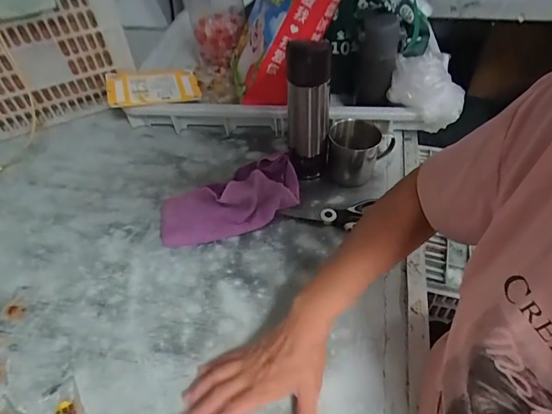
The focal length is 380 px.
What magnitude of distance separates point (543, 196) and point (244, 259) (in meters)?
0.382

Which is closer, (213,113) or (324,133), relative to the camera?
(324,133)

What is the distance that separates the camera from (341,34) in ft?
2.028

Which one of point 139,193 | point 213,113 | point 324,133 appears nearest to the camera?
point 324,133

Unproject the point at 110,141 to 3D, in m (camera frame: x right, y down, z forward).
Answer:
(-0.340, -0.136, 0.781)

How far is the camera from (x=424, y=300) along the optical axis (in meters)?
0.479

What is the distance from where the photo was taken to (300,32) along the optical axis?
0.587 metres

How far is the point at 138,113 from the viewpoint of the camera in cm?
77.5

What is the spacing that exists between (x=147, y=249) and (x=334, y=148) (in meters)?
0.331

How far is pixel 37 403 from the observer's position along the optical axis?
432mm

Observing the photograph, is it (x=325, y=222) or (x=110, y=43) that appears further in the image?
(x=110, y=43)

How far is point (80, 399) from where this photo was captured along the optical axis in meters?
0.429

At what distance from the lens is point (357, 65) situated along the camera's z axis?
24.97 inches

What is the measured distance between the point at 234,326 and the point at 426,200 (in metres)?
0.276

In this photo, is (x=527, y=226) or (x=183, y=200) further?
(x=183, y=200)

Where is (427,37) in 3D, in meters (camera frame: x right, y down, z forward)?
(0.260, -0.292, 0.645)

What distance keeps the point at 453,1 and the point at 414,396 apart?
109.8cm

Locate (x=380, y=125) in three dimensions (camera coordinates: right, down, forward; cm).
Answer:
(18.9, -14.7, 67.9)

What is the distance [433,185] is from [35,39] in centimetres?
81.7

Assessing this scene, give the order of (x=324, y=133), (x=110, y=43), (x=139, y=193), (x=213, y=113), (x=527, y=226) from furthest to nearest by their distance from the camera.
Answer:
(x=110, y=43) > (x=213, y=113) > (x=139, y=193) > (x=324, y=133) > (x=527, y=226)

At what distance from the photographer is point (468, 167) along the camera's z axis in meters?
0.326

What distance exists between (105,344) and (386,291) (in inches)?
14.24

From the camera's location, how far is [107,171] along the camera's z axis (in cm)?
71.8
